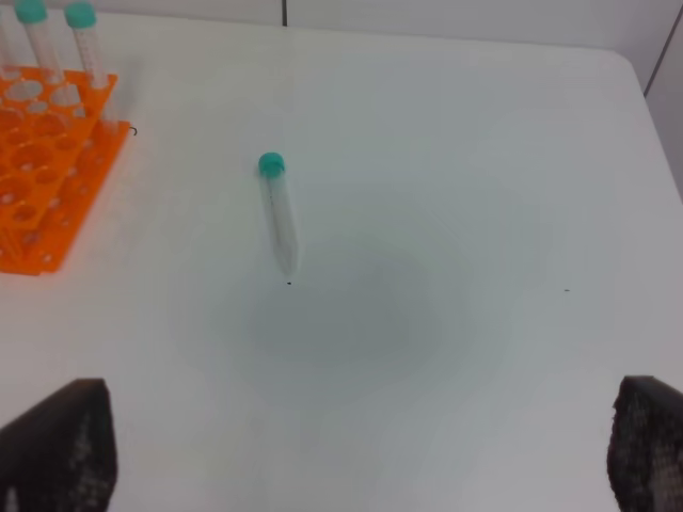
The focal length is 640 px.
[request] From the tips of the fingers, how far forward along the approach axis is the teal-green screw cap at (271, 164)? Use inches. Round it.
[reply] around 17 inches
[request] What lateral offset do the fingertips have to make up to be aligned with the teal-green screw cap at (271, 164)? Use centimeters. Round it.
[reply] 6 centimeters to the left
